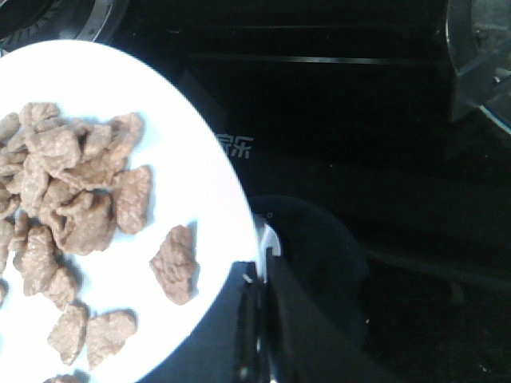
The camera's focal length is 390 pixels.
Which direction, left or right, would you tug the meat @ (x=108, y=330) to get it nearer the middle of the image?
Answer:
Right.
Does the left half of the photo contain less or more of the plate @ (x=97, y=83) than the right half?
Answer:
More.
